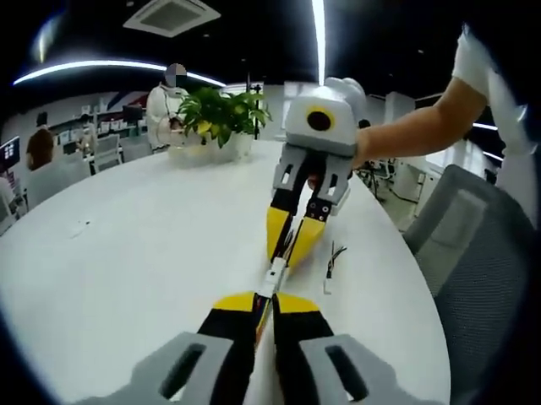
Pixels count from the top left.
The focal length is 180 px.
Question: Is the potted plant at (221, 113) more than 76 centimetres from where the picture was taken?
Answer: no

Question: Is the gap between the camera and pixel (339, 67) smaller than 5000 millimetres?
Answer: yes

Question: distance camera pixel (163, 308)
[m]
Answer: 0.131 metres

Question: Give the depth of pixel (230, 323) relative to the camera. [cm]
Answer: 6.7 centimetres

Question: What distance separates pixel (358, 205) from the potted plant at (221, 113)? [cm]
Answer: 54.1 centimetres

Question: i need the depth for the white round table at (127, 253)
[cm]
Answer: 18.6 centimetres

